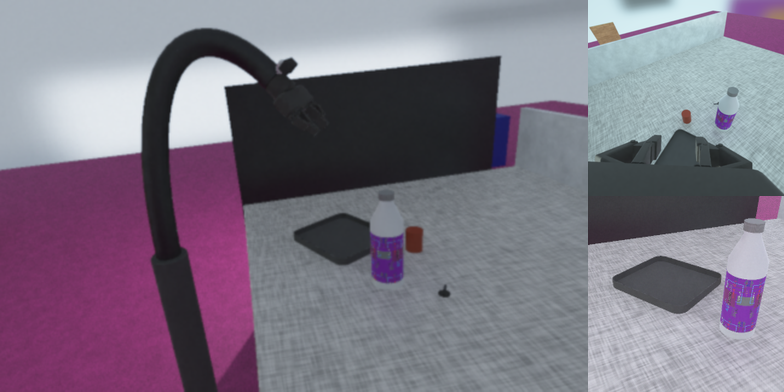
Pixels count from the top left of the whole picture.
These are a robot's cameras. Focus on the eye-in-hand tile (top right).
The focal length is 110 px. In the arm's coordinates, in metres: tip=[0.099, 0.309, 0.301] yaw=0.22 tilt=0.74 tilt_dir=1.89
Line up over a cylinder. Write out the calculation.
Cylinder: pixel (686, 116)
Going straight down, the gripper lands at: (690, 177)
Gap right in the picture ≈ -0.017 m
Gap up in the picture ≈ 0.191 m
Picture right, in the arm's axes = (cos(yaw), sin(yaw)) = (cos(0.22), sin(0.22)) = (0.976, 0.218)
Picture up, in the arm's axes = (-sin(yaw), cos(yaw)) = (-0.218, 0.976)
Move = gap right × picture right + gap up × picture up = -0.017 × (0.976, 0.218) + 0.191 × (-0.218, 0.976) = (-0.058, 0.183) m
Target = tip + move = (0.099, 0.309) + (-0.058, 0.183) = (0.041, 0.492) m
Distance to move = √((-0.058)² + 0.183²) = 0.192 m
Lined up to begin with (within 0.02 m)? 0.192 ≥ 0.02, so no
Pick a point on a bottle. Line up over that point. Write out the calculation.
Bottle: pixel (727, 110)
Going straight down, the gripper lands at: (690, 177)
Gap right in the picture ≈ 0.118 m
Gap up in the picture ≈ 0.156 m
Picture right, in the arm's axes = (cos(yaw), sin(yaw)) = (cos(0.22), sin(0.22)) = (0.976, 0.218)
Picture up, in the arm's axes = (-sin(yaw), cos(yaw)) = (-0.218, 0.976)
Move = gap right × picture right + gap up × picture up = 0.118 × (0.976, 0.218) + 0.156 × (-0.218, 0.976) = (0.081, 0.178) m
Target = tip + move = (0.099, 0.309) + (0.081, 0.178) = (0.180, 0.487) m
Distance to move = √(0.081² + 0.178²) = 0.196 m
Lined up to begin with (within 0.02 m)? 0.196 ≥ 0.02, so no
